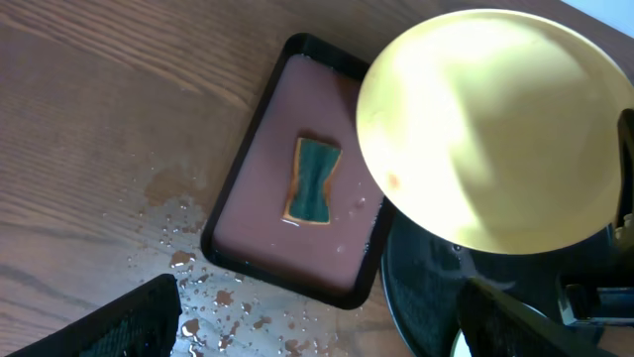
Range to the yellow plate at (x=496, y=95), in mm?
Its depth is about 201 millimeters.

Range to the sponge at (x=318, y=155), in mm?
Its depth is about 355 millimeters.

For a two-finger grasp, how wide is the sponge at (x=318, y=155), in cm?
About 4.1 centimeters.

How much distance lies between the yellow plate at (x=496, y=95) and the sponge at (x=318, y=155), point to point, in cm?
19.3 centimeters

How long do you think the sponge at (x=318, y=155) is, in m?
It's 0.089 meters long.

